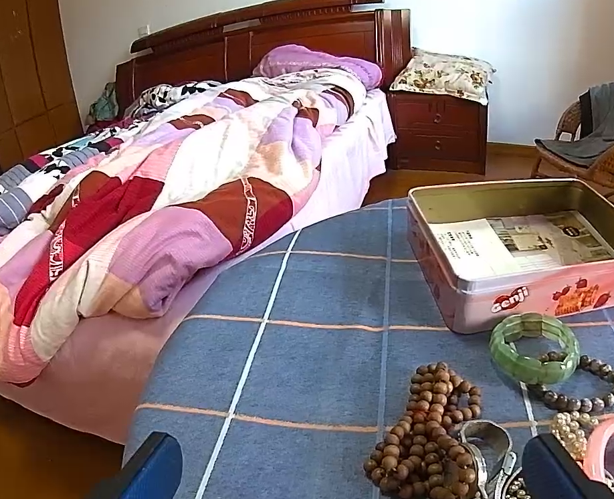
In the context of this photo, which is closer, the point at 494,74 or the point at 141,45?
the point at 494,74

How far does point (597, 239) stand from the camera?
0.339 metres

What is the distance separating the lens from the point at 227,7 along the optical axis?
2.395 meters

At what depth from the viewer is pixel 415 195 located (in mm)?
377

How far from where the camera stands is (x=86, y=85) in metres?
2.984

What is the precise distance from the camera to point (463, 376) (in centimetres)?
24.0

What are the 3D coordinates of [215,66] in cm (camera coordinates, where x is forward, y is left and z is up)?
(242.8, 60.0, 118.9)

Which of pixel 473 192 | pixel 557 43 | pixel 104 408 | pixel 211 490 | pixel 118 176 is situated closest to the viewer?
pixel 211 490

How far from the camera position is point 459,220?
1.301 feet

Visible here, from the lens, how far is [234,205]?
69.1cm

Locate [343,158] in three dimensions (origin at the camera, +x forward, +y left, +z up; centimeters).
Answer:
(129.4, -11.1, 29.1)

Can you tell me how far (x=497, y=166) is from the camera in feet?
7.157

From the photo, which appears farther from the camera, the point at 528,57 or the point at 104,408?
the point at 528,57

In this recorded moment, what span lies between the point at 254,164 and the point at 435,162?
1.577 m

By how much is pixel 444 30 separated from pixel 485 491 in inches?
98.87

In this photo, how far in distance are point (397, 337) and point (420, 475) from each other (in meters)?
0.115

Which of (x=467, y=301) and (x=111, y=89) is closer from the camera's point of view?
(x=467, y=301)

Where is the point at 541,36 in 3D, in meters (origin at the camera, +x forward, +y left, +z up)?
(1.904, -1.302, 1.327)

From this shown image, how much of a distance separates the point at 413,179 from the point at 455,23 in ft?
3.368

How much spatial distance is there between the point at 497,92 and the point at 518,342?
2.388 m

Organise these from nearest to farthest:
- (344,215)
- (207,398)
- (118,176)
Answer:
(207,398) < (344,215) < (118,176)

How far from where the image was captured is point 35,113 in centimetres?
267.2

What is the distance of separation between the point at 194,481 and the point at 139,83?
300.9 cm
